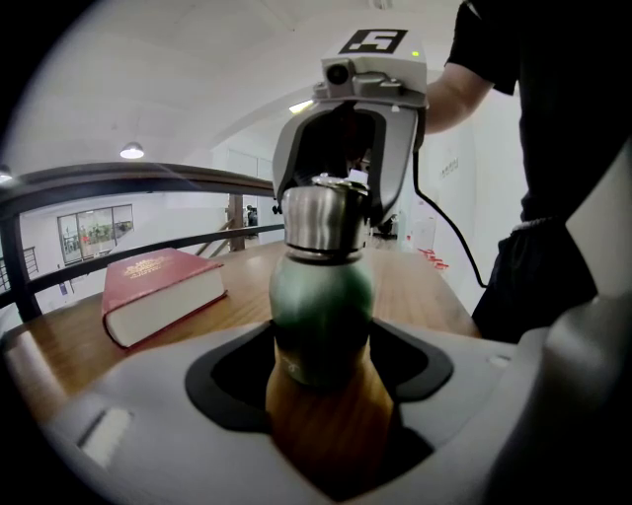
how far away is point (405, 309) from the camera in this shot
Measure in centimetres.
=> approx. 18.0 cm
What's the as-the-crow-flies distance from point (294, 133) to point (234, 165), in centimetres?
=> approx. 392.8 cm
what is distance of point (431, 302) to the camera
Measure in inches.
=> approx. 7.4 in
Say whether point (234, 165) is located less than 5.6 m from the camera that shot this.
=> yes
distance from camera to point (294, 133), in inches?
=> approx. 3.7 in
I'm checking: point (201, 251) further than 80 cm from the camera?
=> yes
